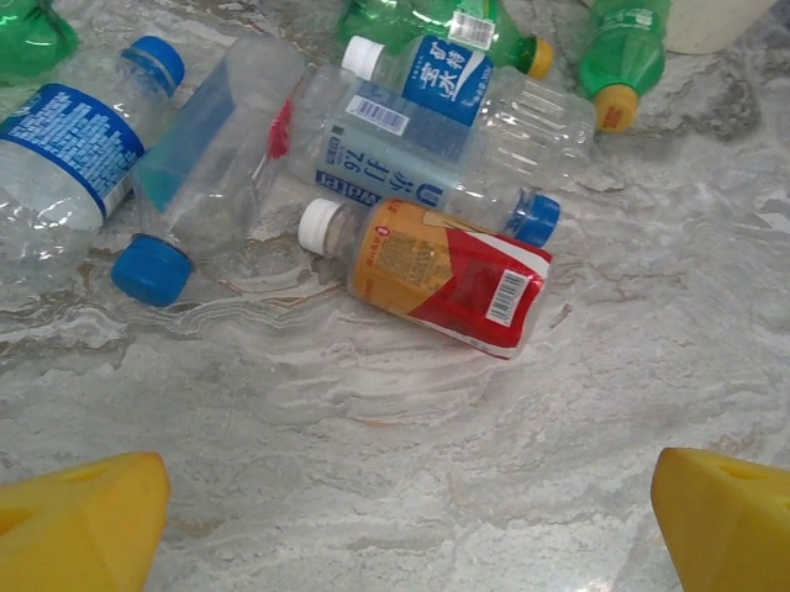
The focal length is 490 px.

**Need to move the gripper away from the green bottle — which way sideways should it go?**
left

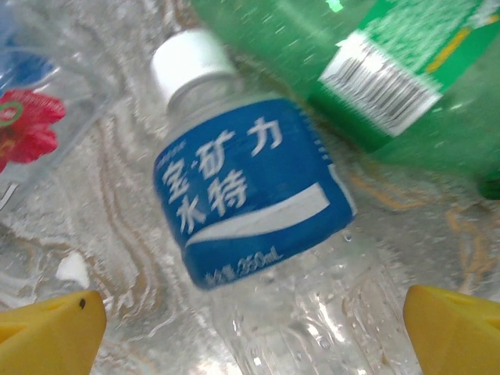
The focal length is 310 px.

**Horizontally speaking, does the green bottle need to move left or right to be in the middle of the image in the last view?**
left

